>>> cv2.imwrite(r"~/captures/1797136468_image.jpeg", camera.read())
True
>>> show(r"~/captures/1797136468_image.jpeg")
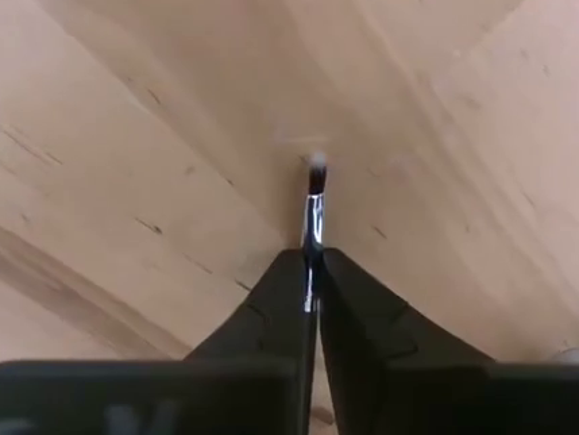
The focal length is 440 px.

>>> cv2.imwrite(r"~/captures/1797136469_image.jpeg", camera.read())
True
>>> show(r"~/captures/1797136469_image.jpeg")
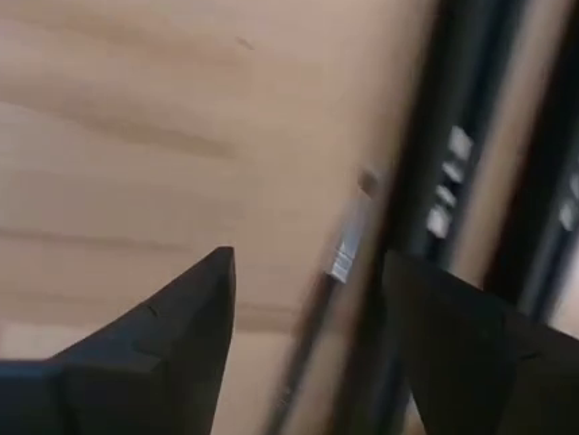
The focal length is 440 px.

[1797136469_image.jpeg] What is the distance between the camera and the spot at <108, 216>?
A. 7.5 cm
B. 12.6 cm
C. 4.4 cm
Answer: B.
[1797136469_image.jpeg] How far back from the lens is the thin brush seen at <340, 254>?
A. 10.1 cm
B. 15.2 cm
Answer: B.
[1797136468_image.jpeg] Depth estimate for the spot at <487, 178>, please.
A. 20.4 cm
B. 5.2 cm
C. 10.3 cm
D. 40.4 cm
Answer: C.
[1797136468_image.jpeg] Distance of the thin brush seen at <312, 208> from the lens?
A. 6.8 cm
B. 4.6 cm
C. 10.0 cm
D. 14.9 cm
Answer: C.
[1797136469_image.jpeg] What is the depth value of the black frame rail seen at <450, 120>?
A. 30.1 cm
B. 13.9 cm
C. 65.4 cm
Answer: B.
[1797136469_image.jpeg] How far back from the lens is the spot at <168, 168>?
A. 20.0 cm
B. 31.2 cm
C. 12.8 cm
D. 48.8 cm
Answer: C.
